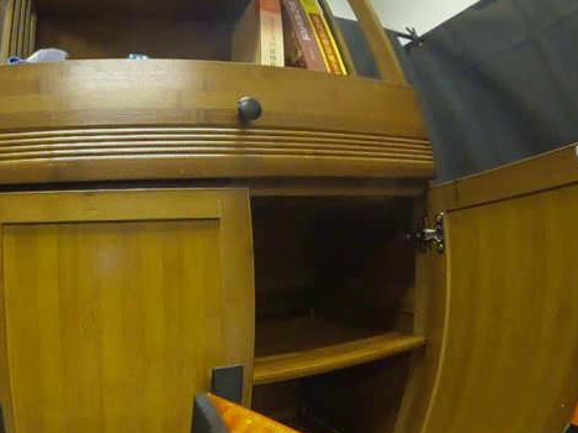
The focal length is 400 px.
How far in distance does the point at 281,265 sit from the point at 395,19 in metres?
1.719

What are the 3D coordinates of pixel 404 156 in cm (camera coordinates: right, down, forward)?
(16.6, -8.8, 53.0)

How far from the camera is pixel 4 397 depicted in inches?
10.81

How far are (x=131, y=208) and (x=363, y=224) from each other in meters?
0.435

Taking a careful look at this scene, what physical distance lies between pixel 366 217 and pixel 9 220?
0.545 metres

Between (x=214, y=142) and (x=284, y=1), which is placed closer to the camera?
(x=214, y=142)

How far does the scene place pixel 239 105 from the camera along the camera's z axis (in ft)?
1.351

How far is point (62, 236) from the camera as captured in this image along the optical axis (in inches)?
12.76

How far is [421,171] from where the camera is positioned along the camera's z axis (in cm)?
53.7

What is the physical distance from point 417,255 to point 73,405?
48.9cm

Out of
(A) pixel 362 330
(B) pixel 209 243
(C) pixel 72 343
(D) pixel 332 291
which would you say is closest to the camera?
(C) pixel 72 343

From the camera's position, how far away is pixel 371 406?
620 mm

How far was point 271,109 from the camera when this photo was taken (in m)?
0.450

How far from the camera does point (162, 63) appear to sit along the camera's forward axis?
1.319ft

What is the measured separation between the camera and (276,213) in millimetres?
791

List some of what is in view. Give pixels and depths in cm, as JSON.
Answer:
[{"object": "round knob", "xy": [249, 109], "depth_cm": 41.4}, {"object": "shoe cabinet", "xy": [197, 132], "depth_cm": 40.1}, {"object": "dark handle", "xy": [225, 384], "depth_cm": 36.8}, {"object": "inner shelf", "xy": [333, 349], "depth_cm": 52.1}]

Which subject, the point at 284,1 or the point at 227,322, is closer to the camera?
the point at 227,322

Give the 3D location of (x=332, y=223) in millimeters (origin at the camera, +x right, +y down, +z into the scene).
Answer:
(86, 14, 776)
